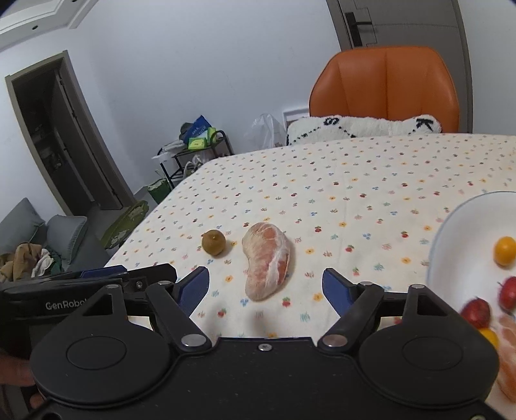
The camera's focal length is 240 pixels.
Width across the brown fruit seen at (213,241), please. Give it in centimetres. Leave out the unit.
2.6

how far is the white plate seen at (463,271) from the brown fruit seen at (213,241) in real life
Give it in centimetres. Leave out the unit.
23.4

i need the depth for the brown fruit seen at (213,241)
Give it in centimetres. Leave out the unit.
24.8

